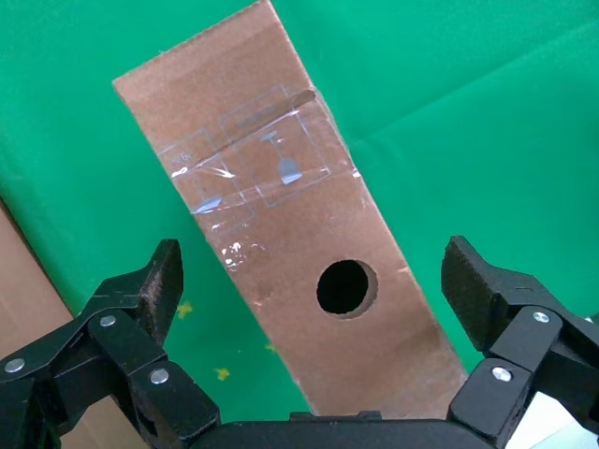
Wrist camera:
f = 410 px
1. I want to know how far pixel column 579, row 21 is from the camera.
370 mm
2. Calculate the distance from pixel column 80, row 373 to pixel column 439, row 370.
118 mm
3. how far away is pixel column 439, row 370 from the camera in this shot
149 mm
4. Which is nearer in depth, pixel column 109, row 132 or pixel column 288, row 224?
pixel column 288, row 224
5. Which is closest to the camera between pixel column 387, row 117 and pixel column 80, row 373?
pixel column 80, row 373
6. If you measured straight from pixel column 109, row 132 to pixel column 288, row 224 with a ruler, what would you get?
264 mm
